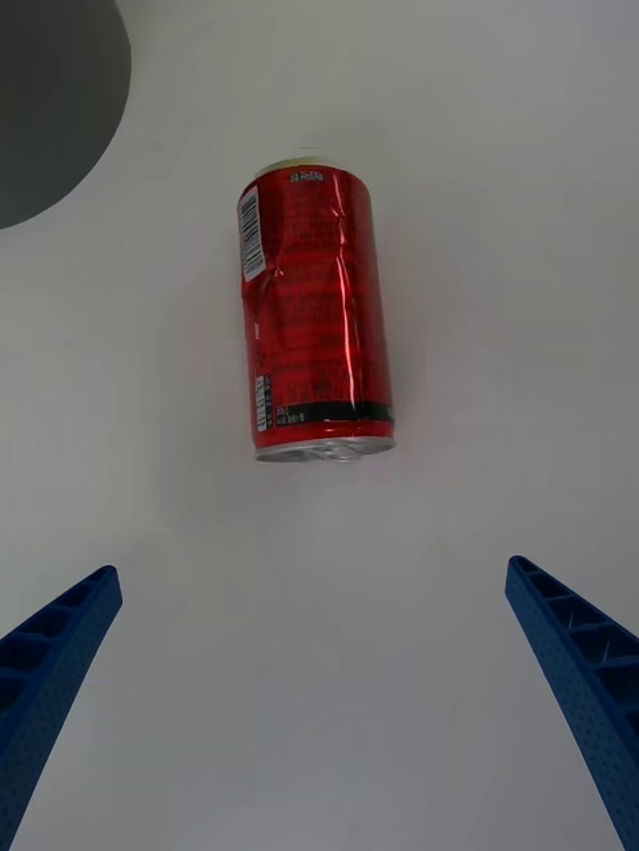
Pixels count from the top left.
[request] How wide does the can at column 316, row 319 measure?
[reply] approx. 50 mm
[request] How long is the can at column 316, row 319, as best you can tell?
[reply] approx. 111 mm
[request] Please report the distance between the lens and the can at column 316, row 319.
[reply] approx. 177 mm
